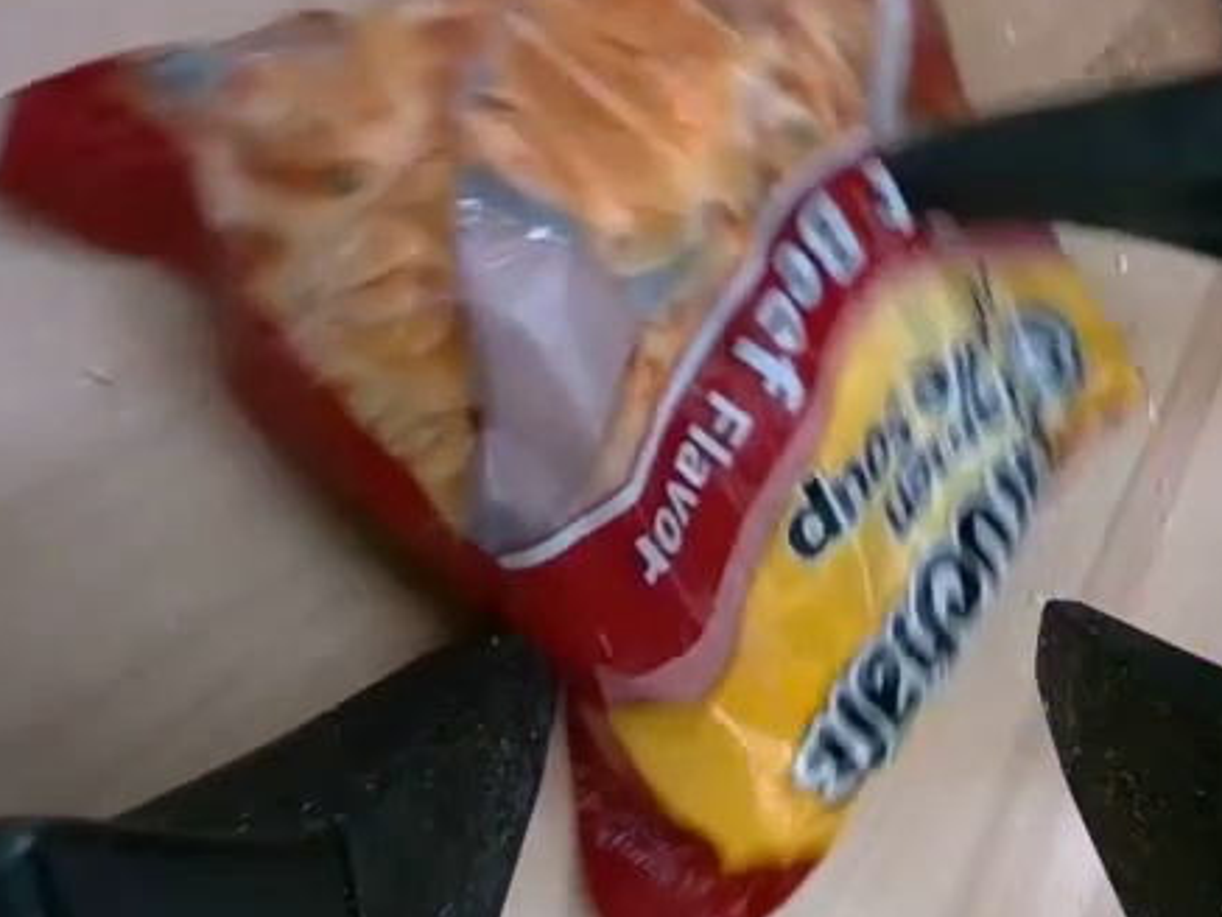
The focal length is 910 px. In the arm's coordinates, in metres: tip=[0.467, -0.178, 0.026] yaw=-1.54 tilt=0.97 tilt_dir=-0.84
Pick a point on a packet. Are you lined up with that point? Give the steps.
Packet: pixel (697, 395)
Going straight down, the gripper lands at: (773, 635)
Offset right in the picture ≈ -0.013 m
Offset up in the picture ≈ 0.028 m
Picture right, in the arm's axes = (cos(yaw), sin(yaw)) = (cos(-1.54), sin(-1.54)) = (0.031, -1.000)
Picture up, in the arm's axes = (-sin(yaw), cos(yaw)) = (1.000, 0.031)
Move = offset right * picture right + offset up * picture up = -0.013 * (0.031, -1.000) + 0.028 * (1.000, 0.031) = (0.028, 0.014) m
Target = tip + move = (0.467, -0.178) + (0.028, 0.014) = (0.495, -0.164) m
Length of the move = sqrt(0.028^2 + 0.014^2) = 0.031 m
Lined up (within 0.02 m)? 0.031 >= 0.02, so no
